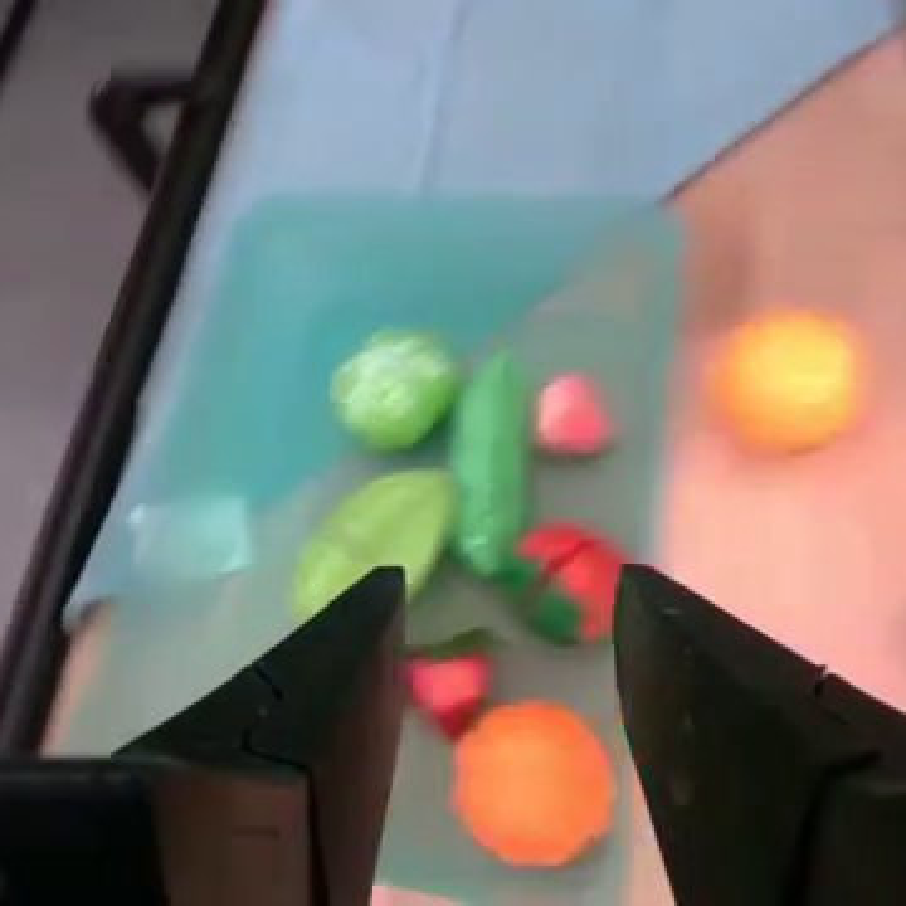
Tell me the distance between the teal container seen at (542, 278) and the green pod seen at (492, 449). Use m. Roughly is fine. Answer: I get 0.09 m.
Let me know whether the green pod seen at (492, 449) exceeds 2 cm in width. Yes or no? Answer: Yes
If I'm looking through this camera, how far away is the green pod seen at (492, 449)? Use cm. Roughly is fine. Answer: About 32 cm from the camera.
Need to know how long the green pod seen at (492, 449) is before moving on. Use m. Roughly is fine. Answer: Looks like 0.09 m.
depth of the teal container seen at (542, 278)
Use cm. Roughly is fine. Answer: It's 36 cm away.
